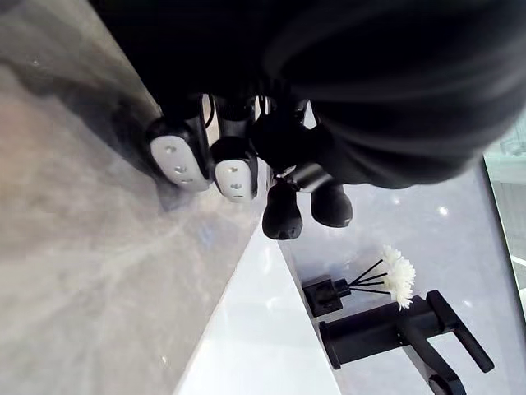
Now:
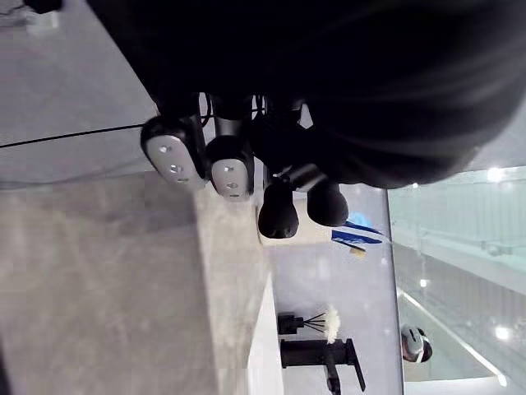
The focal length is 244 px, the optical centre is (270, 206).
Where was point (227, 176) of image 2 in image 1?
moved
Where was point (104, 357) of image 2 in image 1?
out of view
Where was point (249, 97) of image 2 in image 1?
on the gripper
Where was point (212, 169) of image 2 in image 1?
on the gripper
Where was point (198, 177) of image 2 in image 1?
on the gripper
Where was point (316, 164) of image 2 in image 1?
on the gripper
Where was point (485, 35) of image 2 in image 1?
on the gripper
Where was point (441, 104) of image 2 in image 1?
on the gripper
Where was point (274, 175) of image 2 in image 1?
on the gripper
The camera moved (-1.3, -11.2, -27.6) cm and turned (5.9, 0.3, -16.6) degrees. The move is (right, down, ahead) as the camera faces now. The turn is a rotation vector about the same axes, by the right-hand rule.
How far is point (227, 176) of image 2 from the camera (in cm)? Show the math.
Same point in image 1: it moved, so can't triangulate
Depth by eye ≈ 10.1 cm
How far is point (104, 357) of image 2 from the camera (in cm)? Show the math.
Same point in image 1: out of view, so can't triangulate
Depth by eye ≈ 11.2 cm
